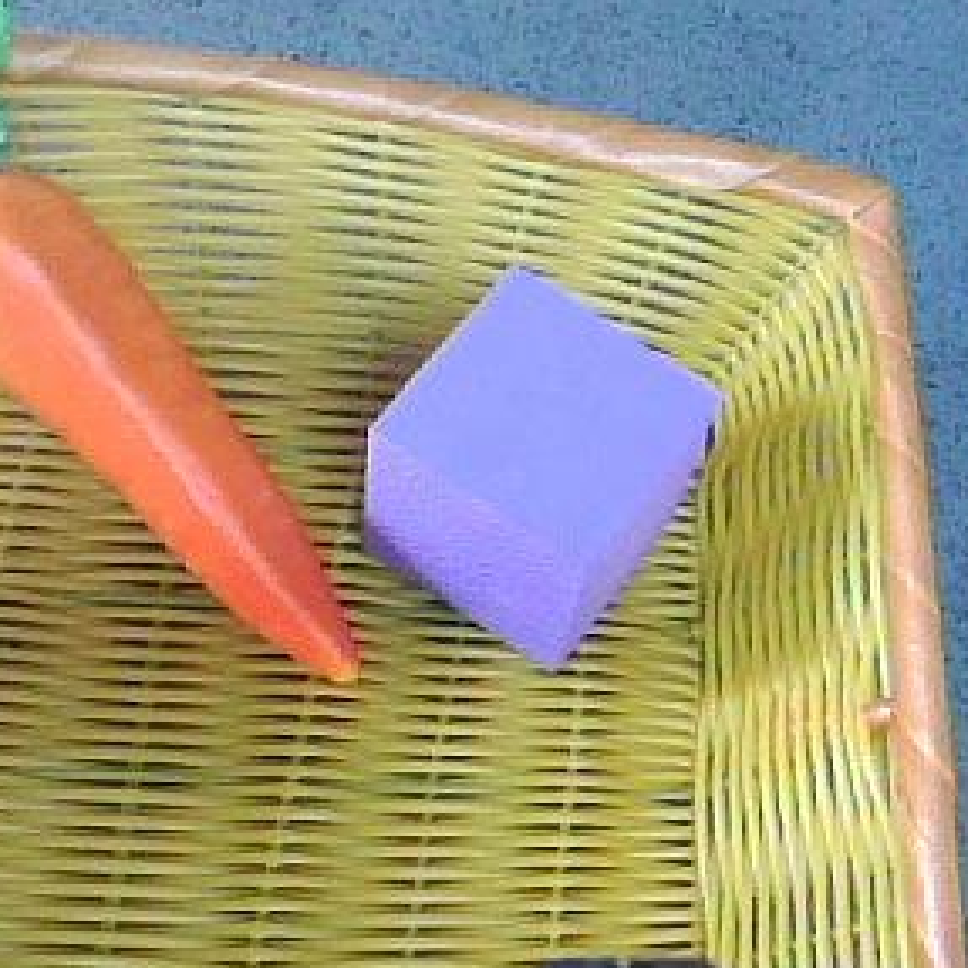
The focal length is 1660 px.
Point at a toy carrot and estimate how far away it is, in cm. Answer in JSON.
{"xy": [21, 274], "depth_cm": 36.5}
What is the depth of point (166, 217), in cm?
41.1
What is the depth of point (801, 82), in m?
0.527
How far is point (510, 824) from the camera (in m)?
0.402
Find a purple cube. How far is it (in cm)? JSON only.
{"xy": [534, 460], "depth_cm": 37.2}
